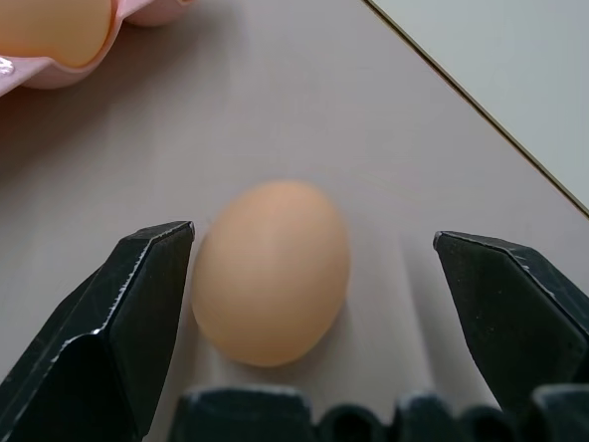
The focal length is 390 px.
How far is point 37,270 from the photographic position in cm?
9.7

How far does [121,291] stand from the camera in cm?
6.2

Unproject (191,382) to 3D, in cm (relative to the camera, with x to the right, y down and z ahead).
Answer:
(-2.5, 3.9, 9.4)

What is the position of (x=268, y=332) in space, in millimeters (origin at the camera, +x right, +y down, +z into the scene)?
(-6, 24, 86)

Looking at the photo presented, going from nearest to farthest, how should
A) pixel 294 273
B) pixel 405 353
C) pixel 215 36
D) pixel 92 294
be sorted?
pixel 92 294
pixel 294 273
pixel 405 353
pixel 215 36

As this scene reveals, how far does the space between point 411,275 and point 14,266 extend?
0.359 ft

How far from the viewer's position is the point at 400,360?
4.32 inches

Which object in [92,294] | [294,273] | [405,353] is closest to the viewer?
[92,294]

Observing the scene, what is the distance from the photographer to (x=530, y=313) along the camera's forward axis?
6.7 centimetres

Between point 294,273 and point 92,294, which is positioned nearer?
point 92,294

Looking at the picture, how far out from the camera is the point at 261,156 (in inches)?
5.08

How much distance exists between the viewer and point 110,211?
10.8 cm

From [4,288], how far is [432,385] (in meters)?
0.11

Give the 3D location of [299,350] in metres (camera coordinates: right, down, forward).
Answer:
(0.001, 0.031, 0.093)

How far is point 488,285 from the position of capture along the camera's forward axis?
0.258 feet

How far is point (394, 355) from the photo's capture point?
11.0 cm

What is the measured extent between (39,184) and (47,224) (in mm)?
13

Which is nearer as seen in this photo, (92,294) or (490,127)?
(92,294)

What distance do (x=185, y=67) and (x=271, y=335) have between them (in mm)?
100

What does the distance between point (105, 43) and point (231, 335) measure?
89 mm

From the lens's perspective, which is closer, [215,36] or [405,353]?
[405,353]

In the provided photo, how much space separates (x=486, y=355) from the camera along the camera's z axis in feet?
0.26

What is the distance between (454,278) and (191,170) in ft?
0.26
